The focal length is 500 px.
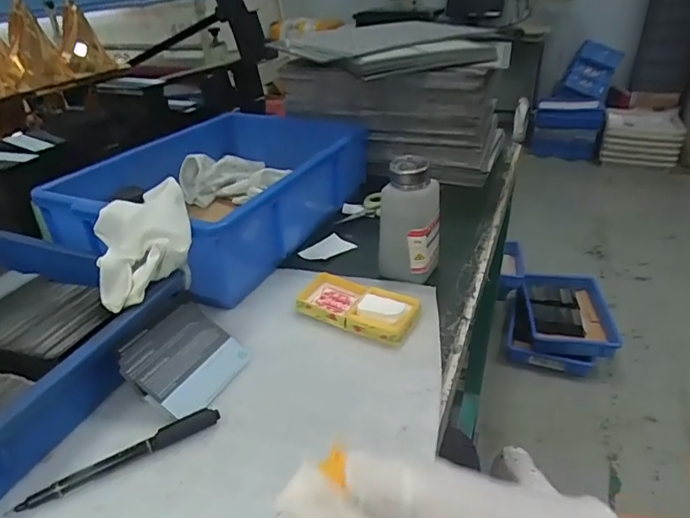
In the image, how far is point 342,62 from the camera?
2.069 feet

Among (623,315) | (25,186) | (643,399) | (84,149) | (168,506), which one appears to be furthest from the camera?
(623,315)

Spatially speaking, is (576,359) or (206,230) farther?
(576,359)

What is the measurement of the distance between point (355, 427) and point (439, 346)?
0.12 meters

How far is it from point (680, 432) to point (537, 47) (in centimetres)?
172.5

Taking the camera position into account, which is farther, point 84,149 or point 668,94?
point 668,94

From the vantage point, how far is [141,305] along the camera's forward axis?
0.39 m

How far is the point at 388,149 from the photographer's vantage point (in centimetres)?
74.1

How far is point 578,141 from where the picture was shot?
2413 mm

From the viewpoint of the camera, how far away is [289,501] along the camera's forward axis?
0.708 feet

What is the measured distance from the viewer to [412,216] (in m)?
0.48

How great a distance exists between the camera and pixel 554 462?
1205mm

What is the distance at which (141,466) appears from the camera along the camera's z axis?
1.106 feet

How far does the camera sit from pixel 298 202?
629mm

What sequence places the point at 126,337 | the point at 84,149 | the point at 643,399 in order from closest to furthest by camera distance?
the point at 126,337 → the point at 84,149 → the point at 643,399

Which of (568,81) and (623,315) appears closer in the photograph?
(623,315)

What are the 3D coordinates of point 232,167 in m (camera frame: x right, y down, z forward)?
(-0.167, -0.136, 0.745)

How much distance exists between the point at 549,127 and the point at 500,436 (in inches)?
66.89

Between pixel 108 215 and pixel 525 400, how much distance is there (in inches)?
46.88

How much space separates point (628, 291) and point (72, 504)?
177.0cm

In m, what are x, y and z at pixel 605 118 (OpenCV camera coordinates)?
(1.241, -0.668, 2.393)

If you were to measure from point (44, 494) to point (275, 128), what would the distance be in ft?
1.77

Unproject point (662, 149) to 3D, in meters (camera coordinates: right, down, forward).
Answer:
(1.475, -0.509, 2.335)
